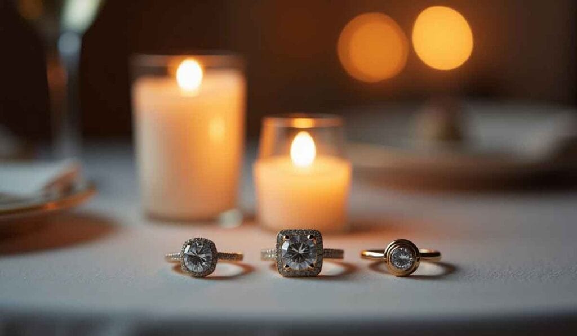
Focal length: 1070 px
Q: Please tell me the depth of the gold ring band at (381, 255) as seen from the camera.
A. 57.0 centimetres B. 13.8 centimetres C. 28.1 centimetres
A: C. 28.1 centimetres
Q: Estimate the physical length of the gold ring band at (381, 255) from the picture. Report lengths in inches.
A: 0.8 inches
